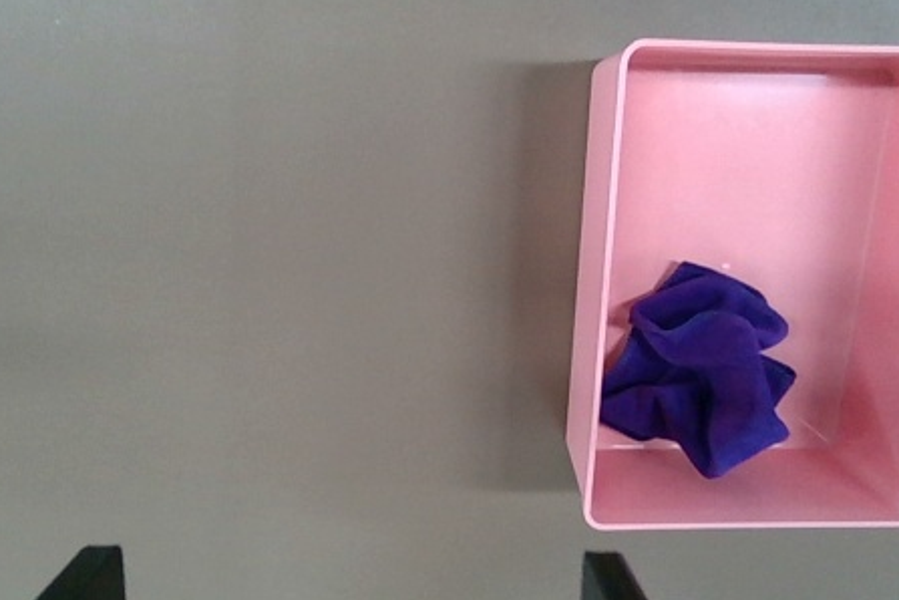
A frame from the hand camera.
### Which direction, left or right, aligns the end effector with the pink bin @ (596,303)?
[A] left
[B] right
B

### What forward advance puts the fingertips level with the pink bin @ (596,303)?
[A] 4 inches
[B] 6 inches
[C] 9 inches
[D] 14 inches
D

